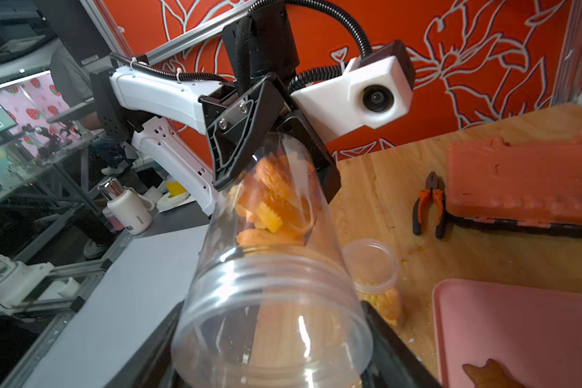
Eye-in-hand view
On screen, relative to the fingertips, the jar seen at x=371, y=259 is higher.
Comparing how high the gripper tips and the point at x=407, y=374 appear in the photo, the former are higher.
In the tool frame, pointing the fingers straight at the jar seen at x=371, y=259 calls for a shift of 12 cm to the right and 13 cm down.
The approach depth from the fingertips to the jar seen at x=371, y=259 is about 17 cm.
